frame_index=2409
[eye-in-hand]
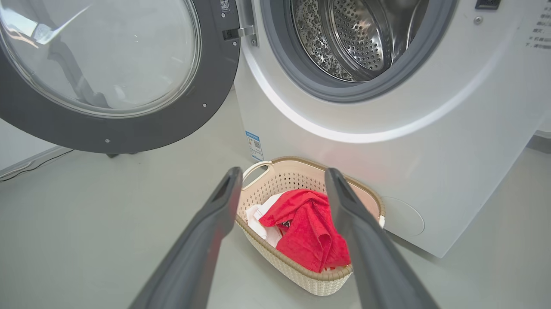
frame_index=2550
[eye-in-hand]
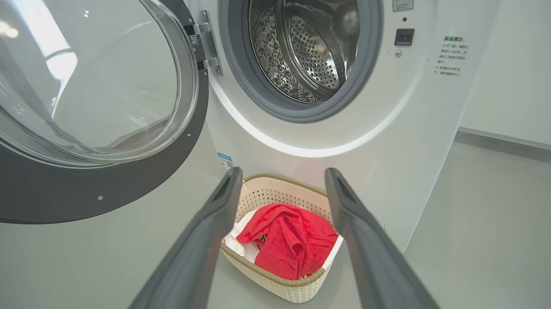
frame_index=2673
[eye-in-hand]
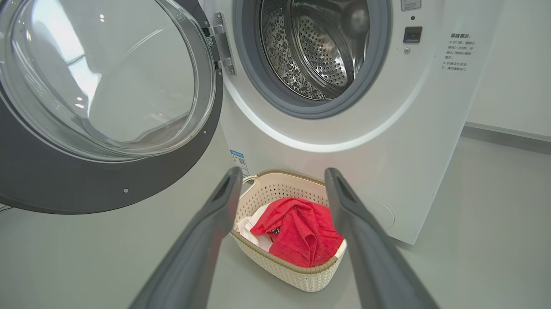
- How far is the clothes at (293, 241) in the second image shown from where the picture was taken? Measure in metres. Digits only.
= 0.448
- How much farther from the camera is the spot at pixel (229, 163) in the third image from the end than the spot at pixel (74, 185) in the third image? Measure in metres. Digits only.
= 0.517
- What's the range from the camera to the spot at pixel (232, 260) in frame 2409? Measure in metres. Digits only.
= 0.520
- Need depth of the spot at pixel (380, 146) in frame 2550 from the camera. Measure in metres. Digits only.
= 0.381
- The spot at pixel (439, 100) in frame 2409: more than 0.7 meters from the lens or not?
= No
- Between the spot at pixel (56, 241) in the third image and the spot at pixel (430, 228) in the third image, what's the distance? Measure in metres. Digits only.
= 1.213
